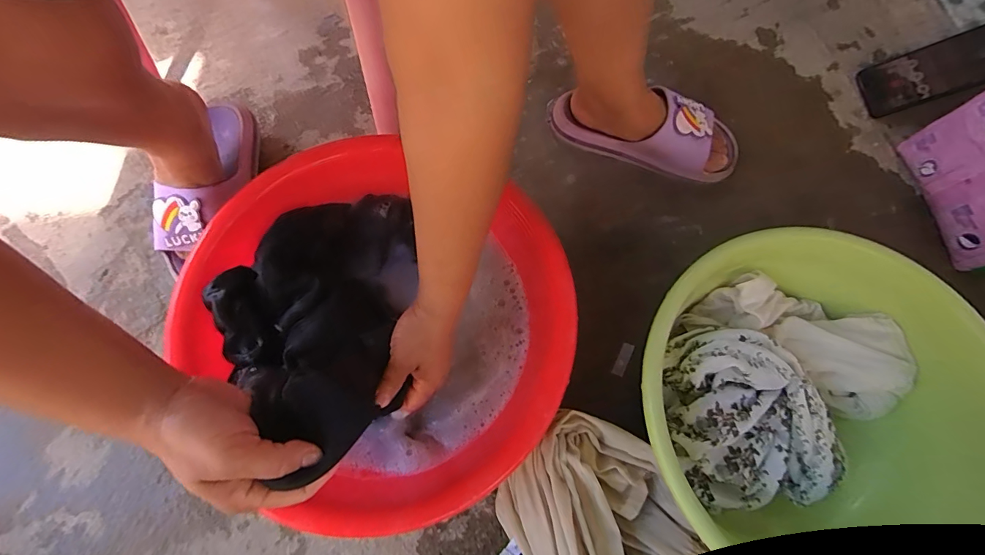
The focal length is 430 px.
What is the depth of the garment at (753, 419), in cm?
43.5
